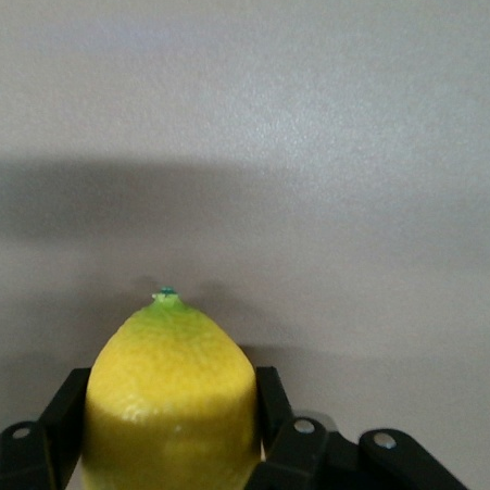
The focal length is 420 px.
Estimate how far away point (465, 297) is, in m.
0.161
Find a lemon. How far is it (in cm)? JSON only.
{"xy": [172, 407], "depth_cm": 11.5}
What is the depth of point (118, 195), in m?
0.156
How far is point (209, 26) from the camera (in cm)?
14.6
